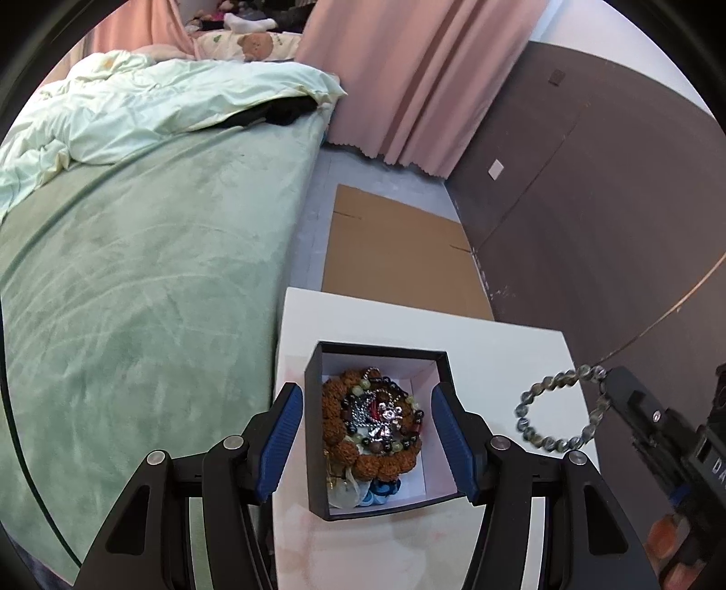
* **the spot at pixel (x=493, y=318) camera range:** 1.05m
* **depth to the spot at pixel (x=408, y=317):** 0.30m
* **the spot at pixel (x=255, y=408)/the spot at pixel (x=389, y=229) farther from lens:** The spot at pixel (x=389, y=229)
